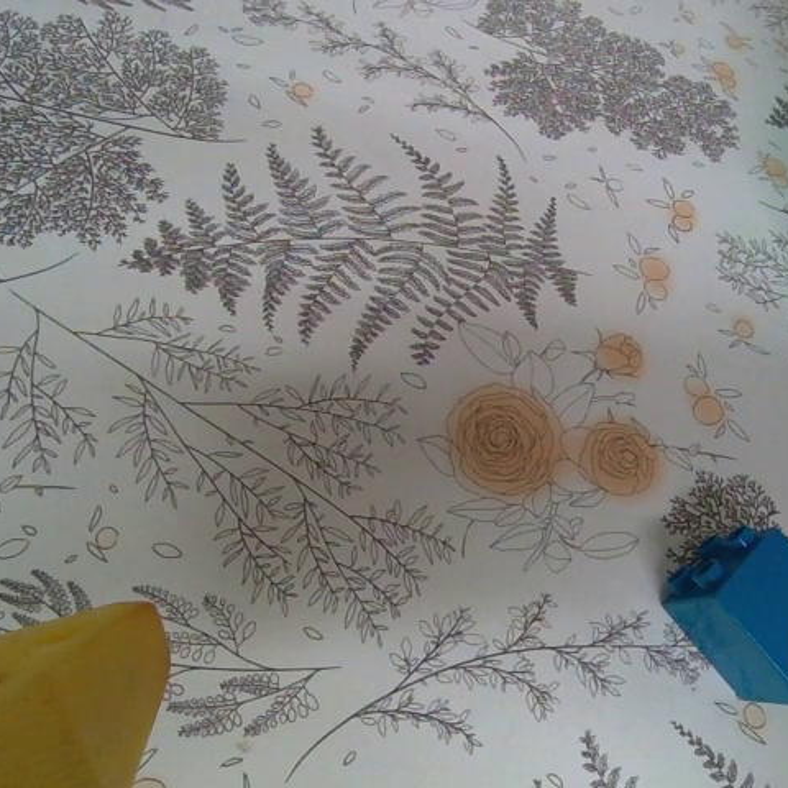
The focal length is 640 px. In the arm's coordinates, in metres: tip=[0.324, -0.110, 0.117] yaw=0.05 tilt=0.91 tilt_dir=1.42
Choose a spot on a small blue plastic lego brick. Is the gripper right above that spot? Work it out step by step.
Small blue plastic lego brick: at (741, 600)
Going straight down, the gripper lands at: (397, 658)
Error right in the image ≈ 0.093 m
Error up in the image ≈ 0.013 m
Image right, in the arm's axes = (cos(yaw), sin(yaw)) = (cos(0.05), sin(0.05)) = (0.999, 0.050)
Image up, in the arm's axes = (-sin(yaw), cos(yaw)) = (-0.050, 0.999)
Move = error right × image right + error up × image up = 0.093 × (0.999, 0.050) + 0.013 × (-0.050, 0.999) = (0.092, 0.018) m
Goal = tip + move = (0.324, -0.110) + (0.092, 0.018) = (0.416, -0.092) m
Length of the move = √(0.092² + 0.018²) = 0.094 m
Lined up (within 0.02 m)? 0.094 ≥ 0.02, so no
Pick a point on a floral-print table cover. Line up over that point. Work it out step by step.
Floral-print table cover: at (384, 327)
Going straight down, the gripper lands at: (397, 658)
Error right in the image ≈ -0.009 m
Error up in the image ≈ 0.106 m
Image right, in the arm's axes = (cos(yaw), sin(yaw)) = (cos(0.05), sin(0.05)) = (0.999, 0.050)
Image up, in the arm's axes = (-sin(yaw), cos(yaw)) = (-0.050, 0.999)
Move = error right × image right + error up × image up = -0.009 × (0.999, 0.050) + 0.106 × (-0.050, 0.999) = (-0.014, 0.105) m
Goal = tip + move = (0.324, -0.110) + (-0.014, 0.105) = (0.310, -0.005) m
Length of the move = √((-0.014)² + 0.105²) = 0.106 m
Lined up before the move (within 0.02 m)? 0.106 ≥ 0.02, so no
